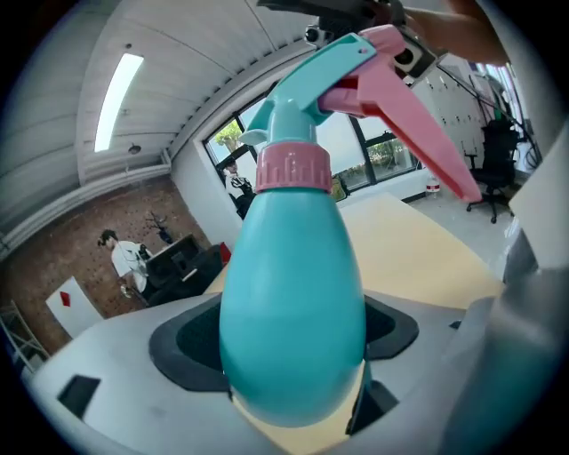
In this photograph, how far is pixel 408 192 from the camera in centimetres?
180.2

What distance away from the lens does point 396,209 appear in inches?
18.78

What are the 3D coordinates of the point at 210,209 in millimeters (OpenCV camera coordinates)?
(-1736, -387, 2756)

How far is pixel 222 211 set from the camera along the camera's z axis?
2711 mm

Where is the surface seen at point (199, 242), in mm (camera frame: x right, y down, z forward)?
(-2149, 382, 2925)

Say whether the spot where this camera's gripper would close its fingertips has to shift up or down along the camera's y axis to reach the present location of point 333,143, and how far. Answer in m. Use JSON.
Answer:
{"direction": "up", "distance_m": 1.414}

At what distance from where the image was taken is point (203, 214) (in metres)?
2.86

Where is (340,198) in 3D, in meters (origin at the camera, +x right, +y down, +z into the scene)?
(0.886, -0.467, 2.137)

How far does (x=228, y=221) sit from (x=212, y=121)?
79.56 inches

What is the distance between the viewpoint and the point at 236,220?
9.038 feet

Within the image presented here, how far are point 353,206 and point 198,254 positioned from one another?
3.015 feet

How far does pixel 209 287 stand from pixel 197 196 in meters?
2.81

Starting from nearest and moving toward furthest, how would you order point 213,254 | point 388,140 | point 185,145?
point 213,254
point 388,140
point 185,145

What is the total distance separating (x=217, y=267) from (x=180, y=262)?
0.27 meters

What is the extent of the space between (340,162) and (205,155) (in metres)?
2.60

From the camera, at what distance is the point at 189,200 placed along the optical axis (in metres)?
2.77

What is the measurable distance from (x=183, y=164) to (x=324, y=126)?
116.37 inches

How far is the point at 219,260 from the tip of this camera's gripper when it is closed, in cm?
83.3

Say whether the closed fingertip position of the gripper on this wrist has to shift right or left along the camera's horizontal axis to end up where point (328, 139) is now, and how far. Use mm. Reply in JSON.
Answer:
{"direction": "right", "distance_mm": 655}

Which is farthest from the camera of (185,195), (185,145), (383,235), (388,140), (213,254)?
(185,195)

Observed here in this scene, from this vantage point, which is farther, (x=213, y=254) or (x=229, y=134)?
(x=229, y=134)

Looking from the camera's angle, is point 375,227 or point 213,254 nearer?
point 375,227

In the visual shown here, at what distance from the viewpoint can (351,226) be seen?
21.57 inches

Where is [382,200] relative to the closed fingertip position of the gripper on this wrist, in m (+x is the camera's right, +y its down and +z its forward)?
(0.484, -0.189, 0.498)

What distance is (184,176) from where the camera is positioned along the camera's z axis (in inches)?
98.56

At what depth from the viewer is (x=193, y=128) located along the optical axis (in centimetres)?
185.7

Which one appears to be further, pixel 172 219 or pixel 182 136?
pixel 172 219
